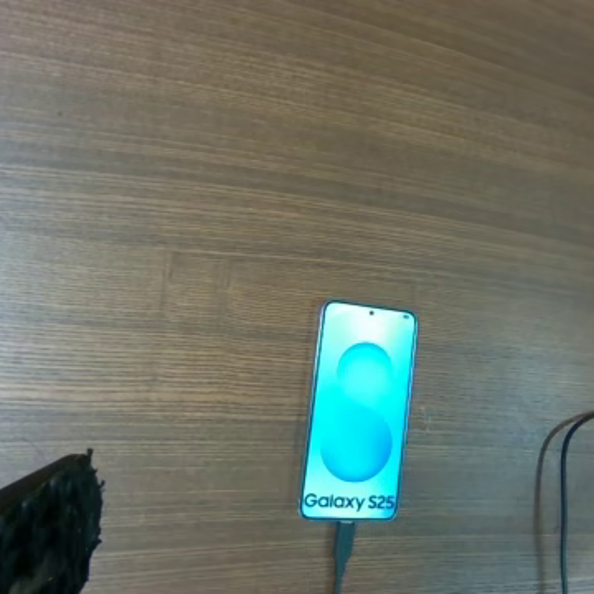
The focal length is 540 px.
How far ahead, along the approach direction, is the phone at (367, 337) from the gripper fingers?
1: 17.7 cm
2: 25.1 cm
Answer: 2
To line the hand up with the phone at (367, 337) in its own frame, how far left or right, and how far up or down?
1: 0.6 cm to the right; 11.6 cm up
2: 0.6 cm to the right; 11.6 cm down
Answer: 2
